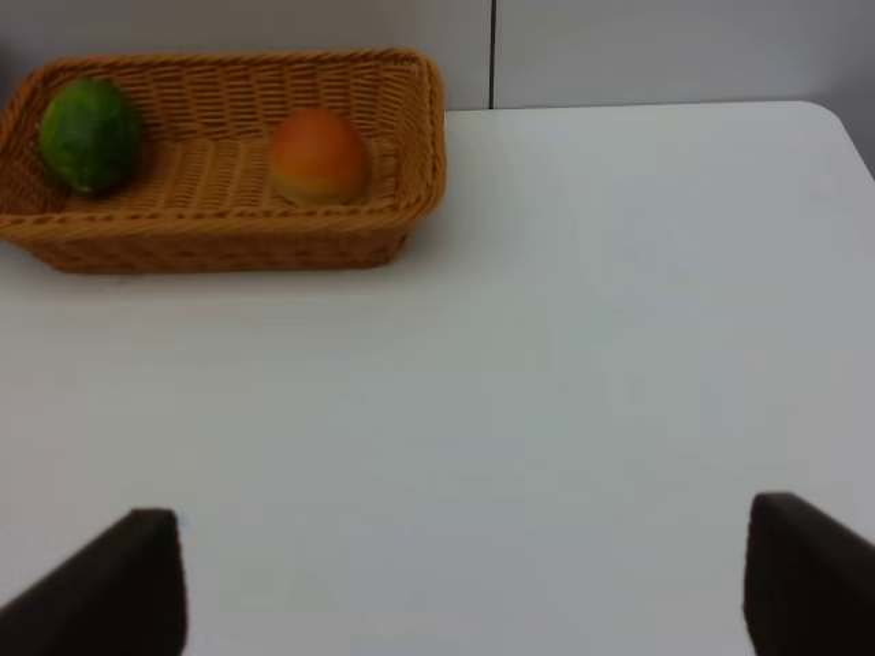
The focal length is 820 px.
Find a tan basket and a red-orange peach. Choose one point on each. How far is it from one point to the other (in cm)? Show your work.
Tan basket: pixel (208, 164), depth: about 61.0 cm
Red-orange peach: pixel (320, 163), depth: about 54.1 cm
Difference across the image: about 9.3 cm
Depth difference = 61.0 - 54.1 = 6.9 cm
Total distance = sqrt(difference across the image^2 + depth difference^2) = sqrt(9.3^2 + 6.9^2) = 11.6 cm
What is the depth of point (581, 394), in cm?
46.4
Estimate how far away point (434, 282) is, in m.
0.534
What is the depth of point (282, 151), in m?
0.549
